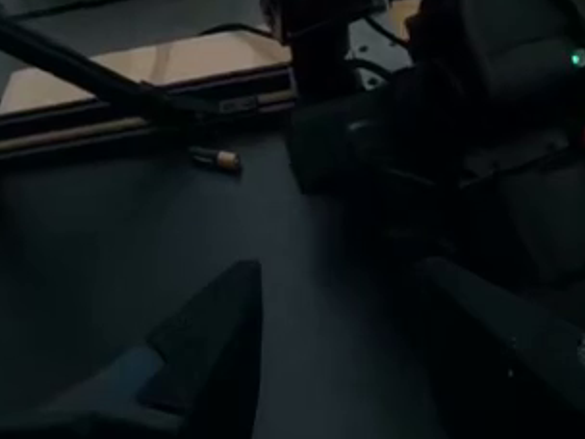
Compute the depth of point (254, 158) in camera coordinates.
560 mm
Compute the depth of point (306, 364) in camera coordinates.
418 mm
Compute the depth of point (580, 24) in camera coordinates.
251 mm
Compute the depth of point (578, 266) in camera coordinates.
437 mm
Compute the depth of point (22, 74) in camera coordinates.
713 mm
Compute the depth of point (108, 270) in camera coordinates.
497 mm
